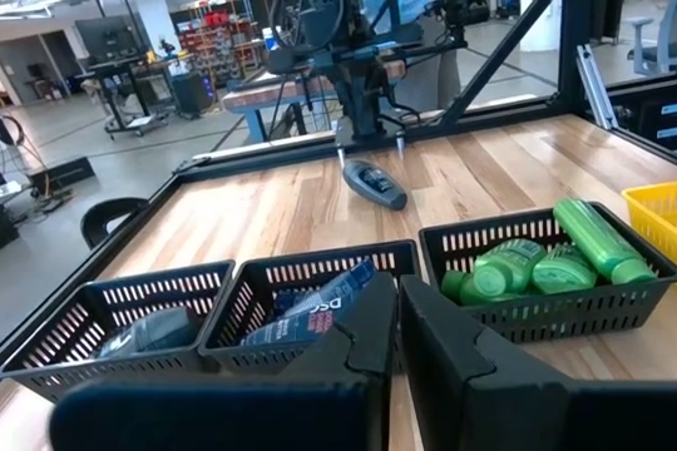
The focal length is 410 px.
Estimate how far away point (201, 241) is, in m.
0.558
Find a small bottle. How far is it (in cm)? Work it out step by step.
Position in the image: (563, 273)
Edges: (533, 272), (589, 264)
Size in pixels = √((589 - 533)² + (272 - 264)²) = 57 px
Physical size ≈ 4.1 cm
Distance = focal length · physical size / size in pixels = 410 · 4.1 / 57 = 29.5 cm
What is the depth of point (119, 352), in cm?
32.2
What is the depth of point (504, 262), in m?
0.291
